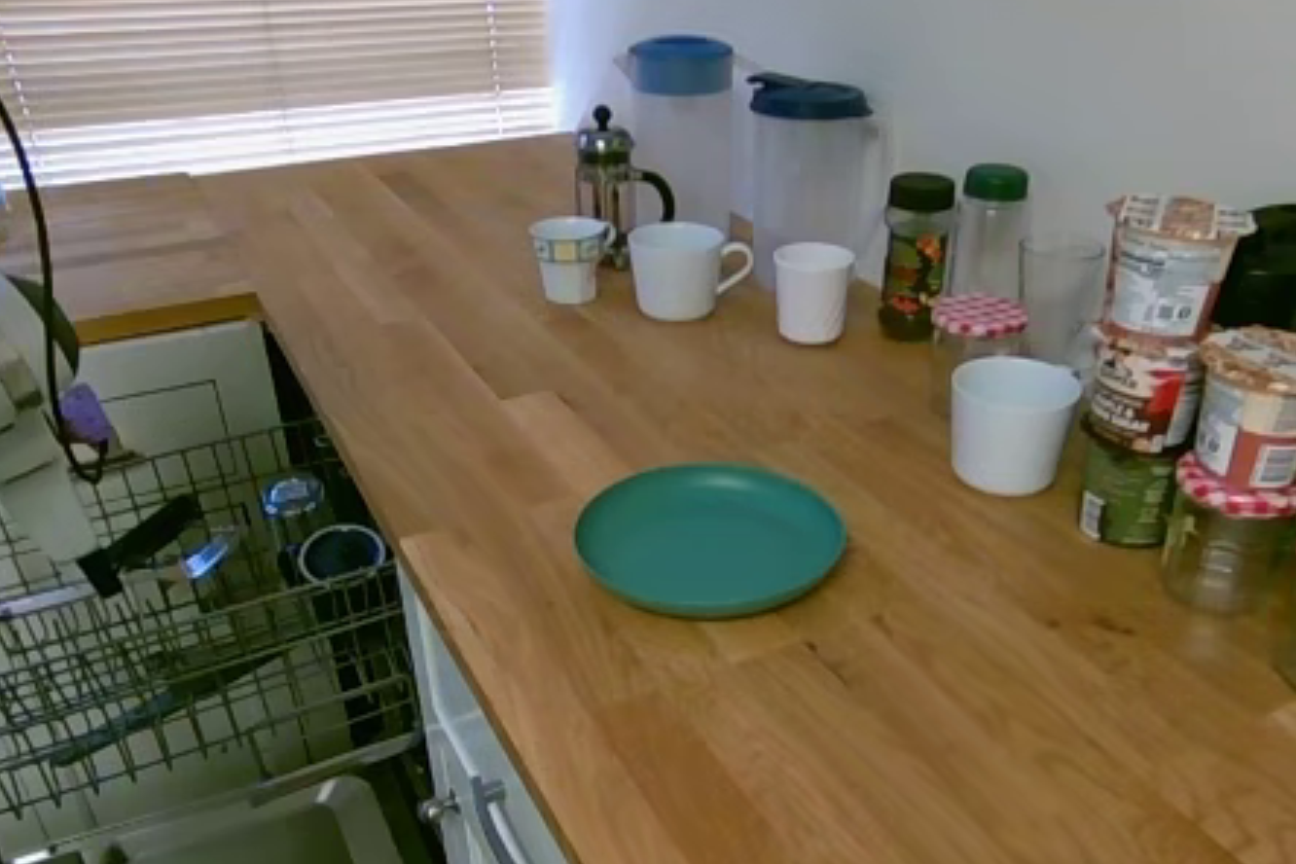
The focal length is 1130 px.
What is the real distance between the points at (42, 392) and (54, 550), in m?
0.146
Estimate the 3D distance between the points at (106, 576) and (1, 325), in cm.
31.1
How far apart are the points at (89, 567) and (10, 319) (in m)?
0.295
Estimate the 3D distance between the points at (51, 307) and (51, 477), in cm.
13.9
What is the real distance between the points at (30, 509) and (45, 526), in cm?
1.7
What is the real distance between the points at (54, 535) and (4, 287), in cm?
19.8
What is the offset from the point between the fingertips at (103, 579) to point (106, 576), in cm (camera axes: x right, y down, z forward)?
0.8, -0.3, -1.0
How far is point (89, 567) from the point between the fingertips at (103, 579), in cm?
3.0
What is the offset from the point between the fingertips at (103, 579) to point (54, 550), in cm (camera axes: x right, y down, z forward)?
3.7, -2.6, -14.2
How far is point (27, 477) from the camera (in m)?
0.863
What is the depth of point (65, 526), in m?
0.883
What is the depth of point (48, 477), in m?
0.867
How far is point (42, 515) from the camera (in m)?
0.870
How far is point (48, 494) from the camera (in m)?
0.868
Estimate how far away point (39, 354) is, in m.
0.785
